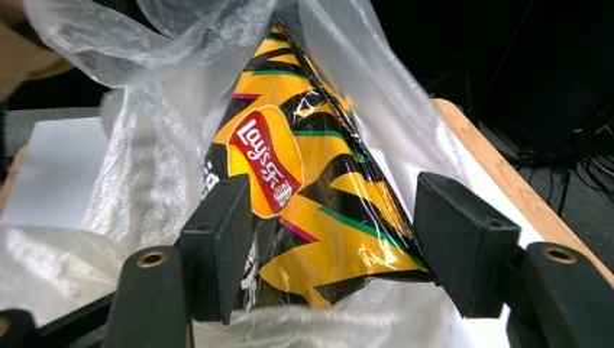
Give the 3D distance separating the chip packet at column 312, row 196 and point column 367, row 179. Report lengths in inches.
1.1 inches
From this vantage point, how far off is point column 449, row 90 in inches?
53.9 inches
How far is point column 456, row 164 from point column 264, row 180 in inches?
12.4 inches
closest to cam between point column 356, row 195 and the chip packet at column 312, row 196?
point column 356, row 195
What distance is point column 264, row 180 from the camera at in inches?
6.0 inches
